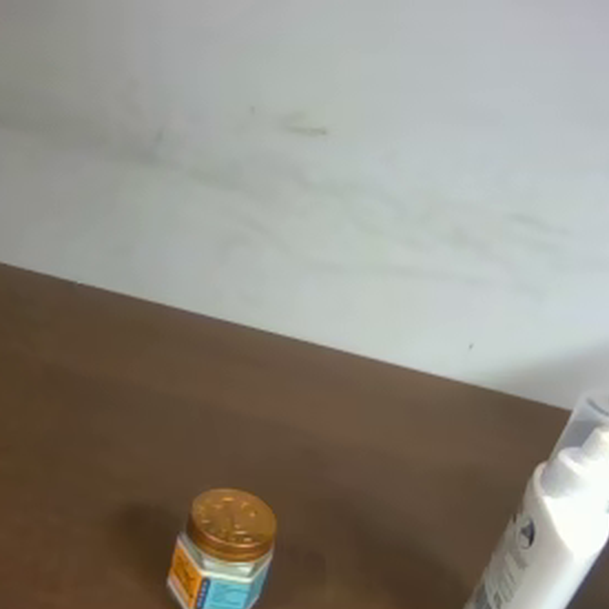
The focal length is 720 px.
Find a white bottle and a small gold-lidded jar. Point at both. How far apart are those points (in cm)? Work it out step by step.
White bottle: pixel (556, 534), depth ~ 28.1 cm
Small gold-lidded jar: pixel (222, 556), depth ~ 30.2 cm
Gap across the image ~ 13.2 cm
Depth gap = 30.2 - 28.1 = 2.1 cm
Total distance = sqrt(gap across the image**2 + depth gap**2) = sqrt(13.2**2 + 2.1**2) = 13.4 cm
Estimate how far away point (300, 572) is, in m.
0.368
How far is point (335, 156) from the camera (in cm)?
55.7
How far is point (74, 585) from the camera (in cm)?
32.7
